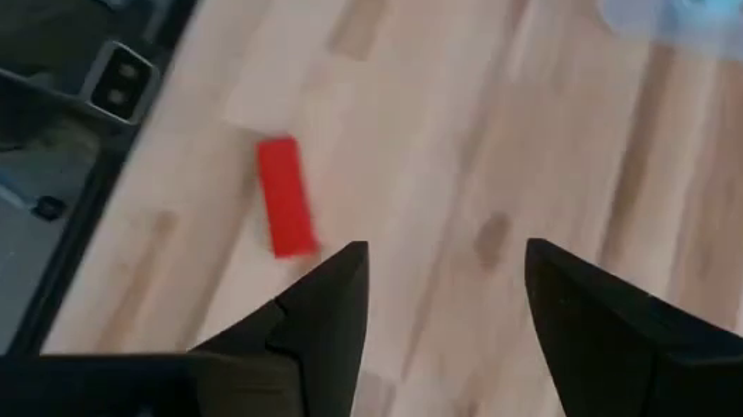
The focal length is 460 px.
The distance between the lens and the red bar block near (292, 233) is 0.286 m.
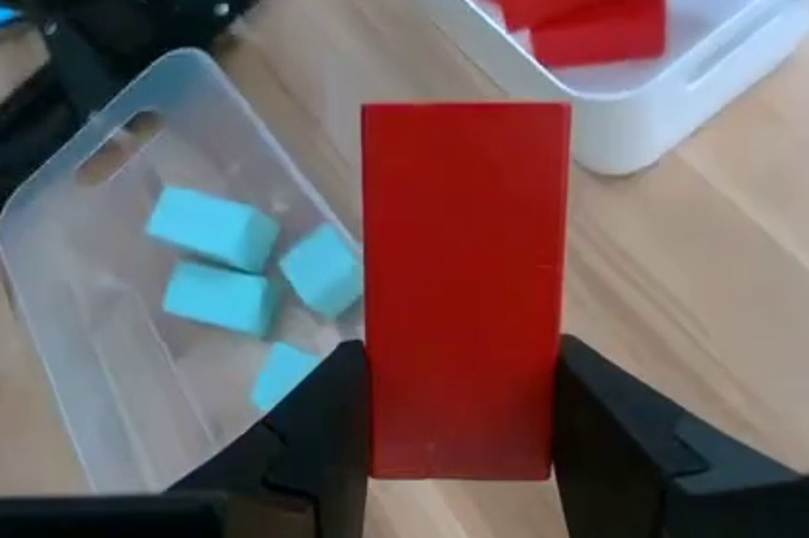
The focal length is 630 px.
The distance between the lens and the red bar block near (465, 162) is 0.092 m.
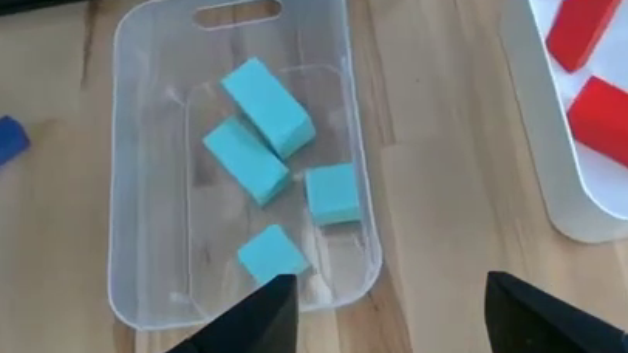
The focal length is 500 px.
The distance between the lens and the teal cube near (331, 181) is 0.306 m.
